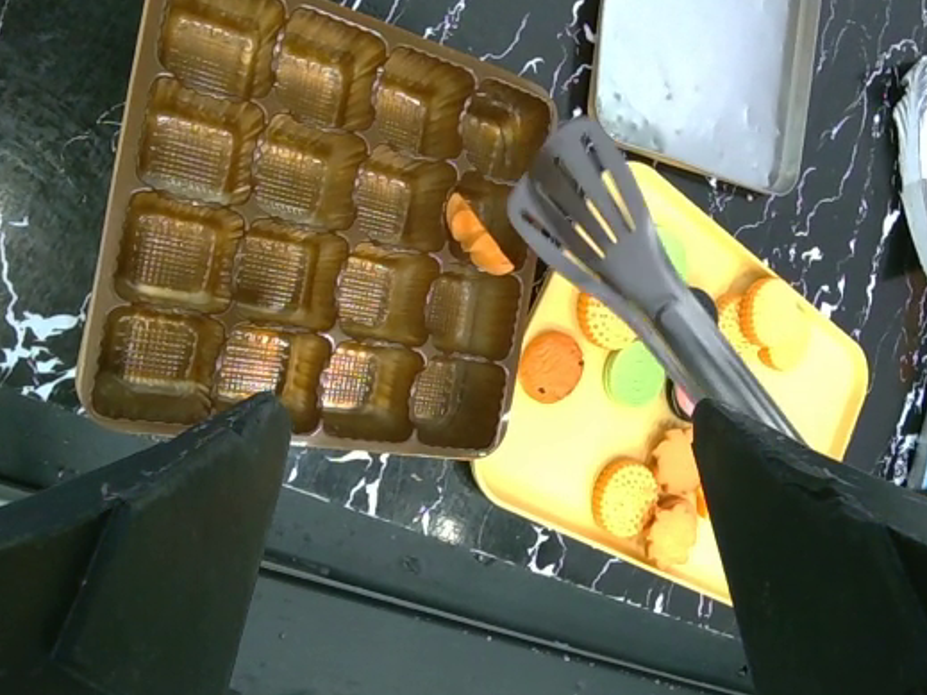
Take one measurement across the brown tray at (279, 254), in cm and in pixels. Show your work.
Actual size ≈ 17.8 cm
Edge pixels: (113, 183), (534, 261)
Size in the image = √((534 - 113)² + (261 - 183)²) = 428 px
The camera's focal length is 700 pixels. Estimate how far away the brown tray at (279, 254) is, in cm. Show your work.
Distance from the camera = focal length × actual size / size in the image = 700 × 17.8 / 428 = 29.1 cm
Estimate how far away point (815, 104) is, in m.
0.517
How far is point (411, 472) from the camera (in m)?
0.374
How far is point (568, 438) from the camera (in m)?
0.420
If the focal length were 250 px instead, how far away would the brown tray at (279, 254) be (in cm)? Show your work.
Distance from the camera = focal length × actual size / size in the image = 250 × 17.8 / 428 = 10.4 cm
